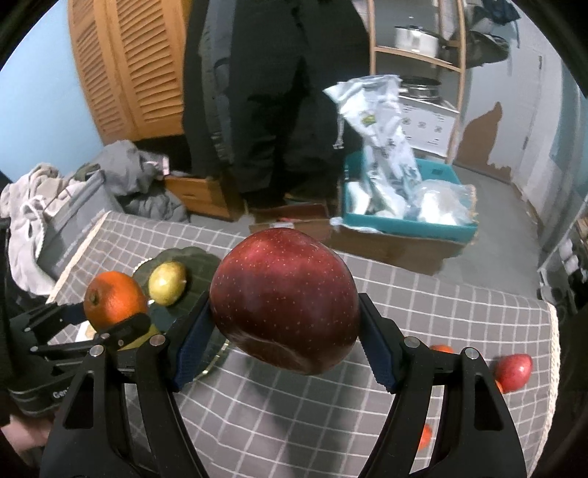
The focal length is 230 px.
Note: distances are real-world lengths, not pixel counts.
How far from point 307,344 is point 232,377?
0.23 meters

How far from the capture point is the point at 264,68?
0.39 m

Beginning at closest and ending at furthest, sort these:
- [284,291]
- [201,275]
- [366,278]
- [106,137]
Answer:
[284,291]
[366,278]
[201,275]
[106,137]

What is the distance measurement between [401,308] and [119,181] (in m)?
0.94

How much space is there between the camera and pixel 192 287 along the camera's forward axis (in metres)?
0.37

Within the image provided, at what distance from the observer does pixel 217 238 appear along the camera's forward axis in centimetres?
41.4

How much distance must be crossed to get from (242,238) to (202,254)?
0.08 metres

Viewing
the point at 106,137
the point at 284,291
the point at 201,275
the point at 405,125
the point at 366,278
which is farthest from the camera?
the point at 106,137

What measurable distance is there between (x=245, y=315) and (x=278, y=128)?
0.54m

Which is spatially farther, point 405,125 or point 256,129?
point 405,125

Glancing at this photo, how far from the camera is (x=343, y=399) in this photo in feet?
0.75

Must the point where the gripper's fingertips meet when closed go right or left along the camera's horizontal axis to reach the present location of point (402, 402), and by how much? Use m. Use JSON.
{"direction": "right", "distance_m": 0.031}

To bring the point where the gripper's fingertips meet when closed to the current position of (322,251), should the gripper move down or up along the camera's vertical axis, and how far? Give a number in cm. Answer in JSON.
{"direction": "up", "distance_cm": 3.1}

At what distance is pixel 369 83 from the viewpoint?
39.2cm

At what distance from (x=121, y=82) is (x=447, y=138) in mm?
1177

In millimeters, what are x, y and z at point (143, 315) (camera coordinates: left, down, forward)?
(110, 61, 145)

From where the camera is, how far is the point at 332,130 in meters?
0.50

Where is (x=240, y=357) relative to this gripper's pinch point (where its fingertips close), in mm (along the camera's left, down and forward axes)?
(60, 121, 137)

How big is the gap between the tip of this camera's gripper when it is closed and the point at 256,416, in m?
0.20

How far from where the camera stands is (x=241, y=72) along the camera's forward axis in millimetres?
394

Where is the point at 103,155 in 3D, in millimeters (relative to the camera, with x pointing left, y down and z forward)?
(726, -331, 647)

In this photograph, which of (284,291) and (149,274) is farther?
(149,274)

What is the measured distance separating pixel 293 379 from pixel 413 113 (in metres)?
0.71

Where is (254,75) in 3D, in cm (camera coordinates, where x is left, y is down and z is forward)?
(6.5, -34.9, 39.5)

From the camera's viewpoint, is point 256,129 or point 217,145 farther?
point 217,145

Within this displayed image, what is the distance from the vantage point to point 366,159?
47.0 centimetres

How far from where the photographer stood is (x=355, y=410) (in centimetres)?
21.7
